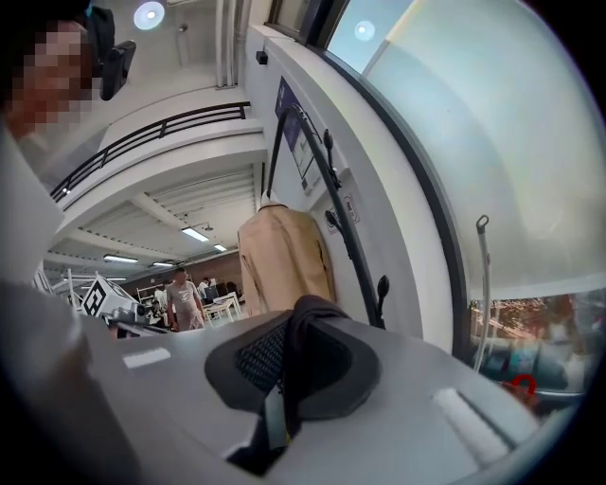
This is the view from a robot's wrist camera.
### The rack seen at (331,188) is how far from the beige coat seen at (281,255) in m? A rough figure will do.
0.6 m

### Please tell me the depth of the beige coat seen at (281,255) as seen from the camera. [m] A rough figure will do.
0.8 m

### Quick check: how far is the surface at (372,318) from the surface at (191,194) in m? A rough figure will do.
3.0 m

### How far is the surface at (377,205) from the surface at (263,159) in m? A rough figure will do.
1.8 m

